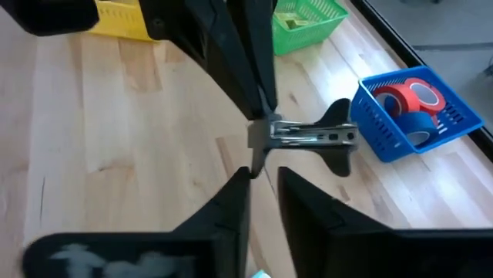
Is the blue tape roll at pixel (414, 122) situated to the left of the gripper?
No
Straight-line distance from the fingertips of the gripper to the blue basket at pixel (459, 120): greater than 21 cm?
Yes
